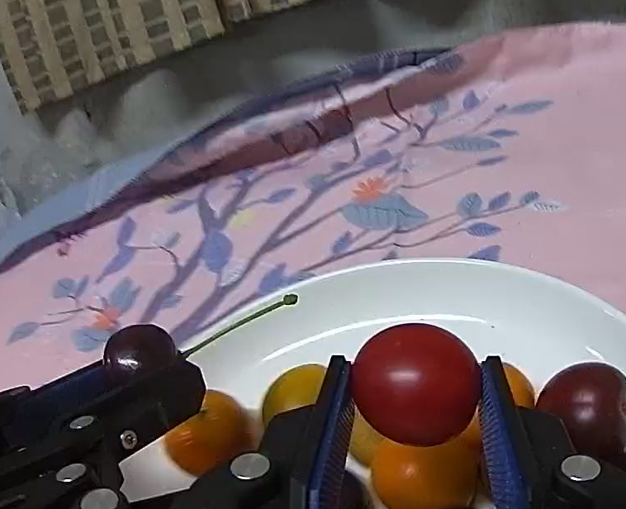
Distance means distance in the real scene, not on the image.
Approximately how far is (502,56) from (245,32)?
26.99 inches

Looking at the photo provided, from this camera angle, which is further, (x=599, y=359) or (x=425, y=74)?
(x=425, y=74)

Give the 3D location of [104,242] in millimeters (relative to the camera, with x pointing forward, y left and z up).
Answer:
(469, 206, 11)

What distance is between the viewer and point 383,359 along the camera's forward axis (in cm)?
10.9

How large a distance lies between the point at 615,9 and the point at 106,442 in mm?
1025

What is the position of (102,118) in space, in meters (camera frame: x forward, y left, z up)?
(1.183, 0.544, 0.332)

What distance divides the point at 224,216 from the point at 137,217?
111 millimetres

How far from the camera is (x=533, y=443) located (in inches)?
3.18

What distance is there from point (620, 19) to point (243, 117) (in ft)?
2.543

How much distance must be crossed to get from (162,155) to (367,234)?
0.250m

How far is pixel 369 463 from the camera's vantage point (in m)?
0.181

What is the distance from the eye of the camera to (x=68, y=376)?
0.158 metres

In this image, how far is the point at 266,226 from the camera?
386 millimetres

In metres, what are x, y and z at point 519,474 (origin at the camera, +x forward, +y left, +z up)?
(0.073, -0.032, -0.037)

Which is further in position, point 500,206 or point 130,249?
point 130,249

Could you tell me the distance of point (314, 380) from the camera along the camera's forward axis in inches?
7.94

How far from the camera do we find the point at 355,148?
17.75 inches

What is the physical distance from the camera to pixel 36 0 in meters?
0.915

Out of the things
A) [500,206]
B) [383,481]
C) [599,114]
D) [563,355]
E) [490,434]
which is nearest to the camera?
[490,434]

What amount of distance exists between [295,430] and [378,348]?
0.029 meters

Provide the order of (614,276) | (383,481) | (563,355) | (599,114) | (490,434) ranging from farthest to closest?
(599,114)
(614,276)
(563,355)
(383,481)
(490,434)

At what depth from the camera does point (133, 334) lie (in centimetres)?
15.9

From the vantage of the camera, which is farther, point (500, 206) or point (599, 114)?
point (599, 114)
